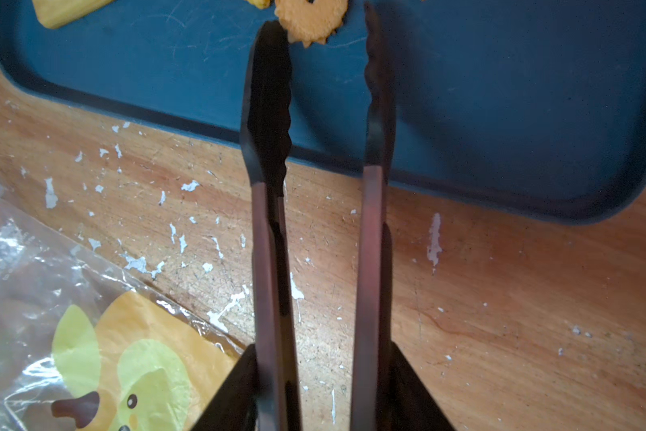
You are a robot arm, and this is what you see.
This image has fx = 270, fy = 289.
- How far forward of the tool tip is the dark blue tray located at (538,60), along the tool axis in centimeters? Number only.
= 10
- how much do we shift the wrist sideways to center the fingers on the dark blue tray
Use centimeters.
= 12 to the right
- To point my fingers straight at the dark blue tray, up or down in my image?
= up
